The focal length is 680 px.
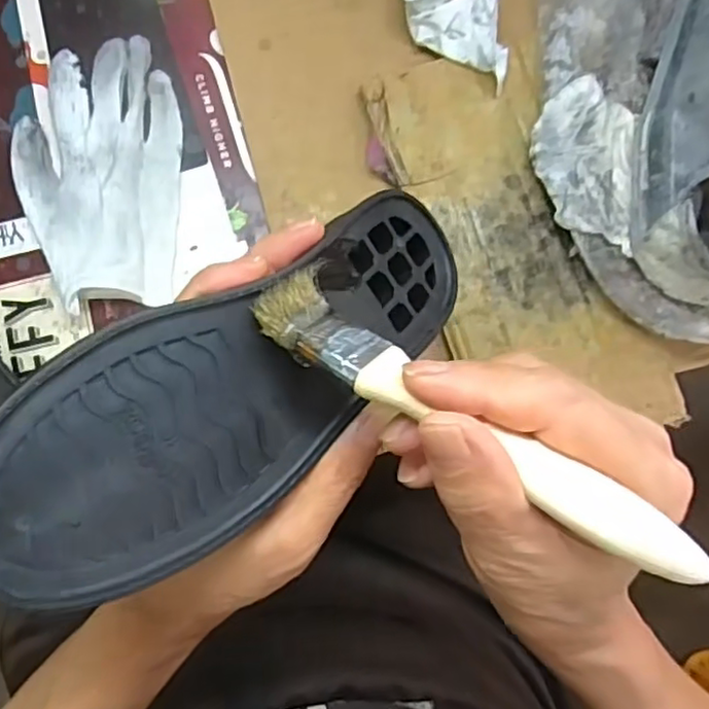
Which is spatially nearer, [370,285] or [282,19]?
[370,285]

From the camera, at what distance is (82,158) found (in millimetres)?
397

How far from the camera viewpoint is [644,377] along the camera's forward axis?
426mm

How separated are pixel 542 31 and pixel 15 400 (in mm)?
387

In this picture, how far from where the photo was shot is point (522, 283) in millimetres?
416

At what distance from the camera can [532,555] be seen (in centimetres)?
20.3

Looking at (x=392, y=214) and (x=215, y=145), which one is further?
(x=215, y=145)

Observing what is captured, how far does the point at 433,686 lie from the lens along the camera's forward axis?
36.2cm

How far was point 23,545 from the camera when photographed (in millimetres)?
184

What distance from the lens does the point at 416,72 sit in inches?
16.49

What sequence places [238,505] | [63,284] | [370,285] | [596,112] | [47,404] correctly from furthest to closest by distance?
[596,112], [63,284], [370,285], [238,505], [47,404]

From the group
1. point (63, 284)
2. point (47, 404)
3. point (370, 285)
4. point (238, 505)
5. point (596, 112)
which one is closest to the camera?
point (47, 404)

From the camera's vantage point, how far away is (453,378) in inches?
7.78

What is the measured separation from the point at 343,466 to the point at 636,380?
9.83 inches

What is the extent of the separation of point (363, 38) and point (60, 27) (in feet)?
0.646

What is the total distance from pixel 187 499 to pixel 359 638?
0.664ft

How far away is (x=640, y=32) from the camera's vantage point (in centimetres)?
44.5

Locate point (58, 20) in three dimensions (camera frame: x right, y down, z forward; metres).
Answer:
(-0.193, -0.217, 0.415)

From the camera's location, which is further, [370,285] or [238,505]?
[370,285]

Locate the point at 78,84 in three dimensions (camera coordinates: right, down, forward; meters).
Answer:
(-0.173, -0.169, 0.404)

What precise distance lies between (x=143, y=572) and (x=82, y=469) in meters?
0.037

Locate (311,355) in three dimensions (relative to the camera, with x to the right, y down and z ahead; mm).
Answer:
(-14, 0, 215)

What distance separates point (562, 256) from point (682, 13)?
0.162 metres
